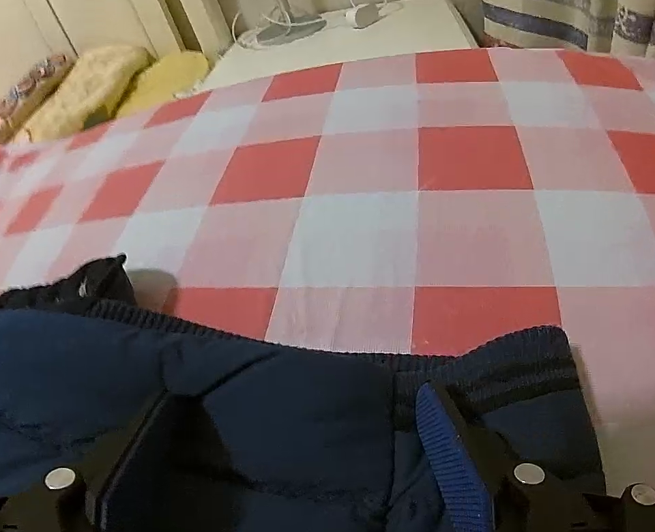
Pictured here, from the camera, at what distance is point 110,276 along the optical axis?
16.9 cm

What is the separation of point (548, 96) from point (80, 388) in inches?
11.44

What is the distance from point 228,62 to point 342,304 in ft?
2.619

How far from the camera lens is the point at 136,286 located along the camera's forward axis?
0.658ft

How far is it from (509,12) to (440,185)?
1.865 ft

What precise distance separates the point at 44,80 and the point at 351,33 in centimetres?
71.0

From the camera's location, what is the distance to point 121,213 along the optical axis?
24.8 cm

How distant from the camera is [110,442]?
3.15 inches

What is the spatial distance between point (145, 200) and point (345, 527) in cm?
22.4

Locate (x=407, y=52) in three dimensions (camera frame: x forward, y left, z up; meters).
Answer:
(0.622, -0.135, 0.353)

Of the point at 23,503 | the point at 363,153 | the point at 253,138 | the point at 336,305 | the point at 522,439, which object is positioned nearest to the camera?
the point at 23,503

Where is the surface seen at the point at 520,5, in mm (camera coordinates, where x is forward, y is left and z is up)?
(522, -310, 415)

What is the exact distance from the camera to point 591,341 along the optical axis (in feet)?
0.422

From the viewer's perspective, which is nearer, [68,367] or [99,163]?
[68,367]

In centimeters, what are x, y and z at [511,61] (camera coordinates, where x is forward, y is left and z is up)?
(26.4, -13.7, 15.2)

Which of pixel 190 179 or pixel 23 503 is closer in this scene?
pixel 23 503

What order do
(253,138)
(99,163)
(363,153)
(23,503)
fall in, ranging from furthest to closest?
(99,163)
(253,138)
(363,153)
(23,503)

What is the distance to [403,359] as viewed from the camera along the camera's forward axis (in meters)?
0.132

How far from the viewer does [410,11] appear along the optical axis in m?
0.757

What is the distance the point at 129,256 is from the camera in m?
0.218

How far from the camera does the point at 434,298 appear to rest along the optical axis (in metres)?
0.157

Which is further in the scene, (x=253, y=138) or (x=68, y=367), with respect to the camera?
(x=253, y=138)

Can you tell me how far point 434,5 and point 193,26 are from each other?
0.565m
